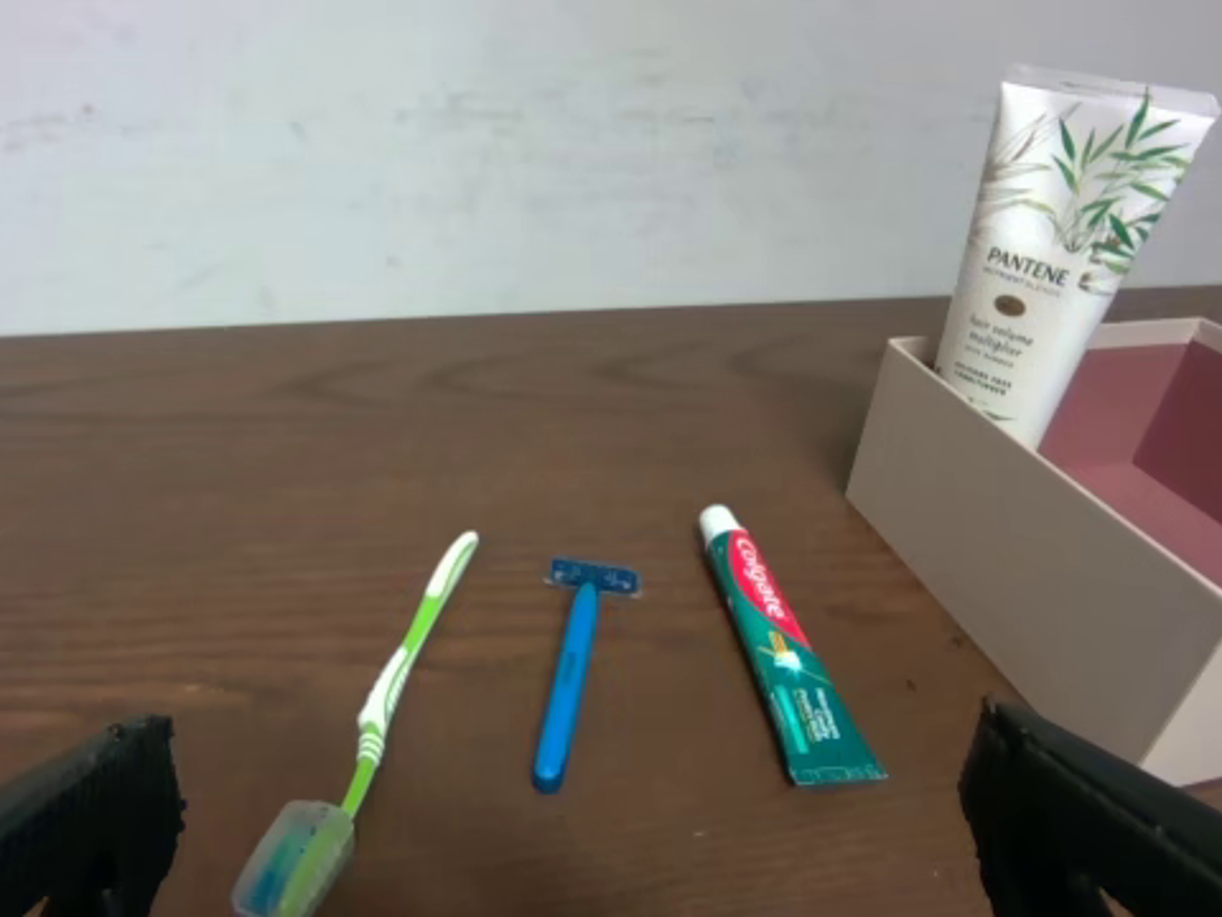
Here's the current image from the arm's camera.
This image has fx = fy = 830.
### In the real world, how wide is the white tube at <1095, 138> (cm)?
6.1

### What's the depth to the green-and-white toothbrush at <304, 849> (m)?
0.247

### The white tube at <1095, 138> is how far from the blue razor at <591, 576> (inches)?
10.0

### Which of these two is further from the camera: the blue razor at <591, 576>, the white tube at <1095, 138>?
blue razor

